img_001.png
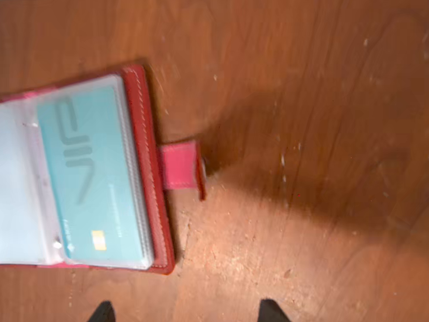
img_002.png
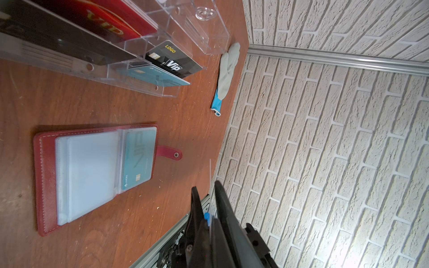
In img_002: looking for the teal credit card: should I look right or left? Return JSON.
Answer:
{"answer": "left"}
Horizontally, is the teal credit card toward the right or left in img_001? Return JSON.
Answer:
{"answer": "left"}
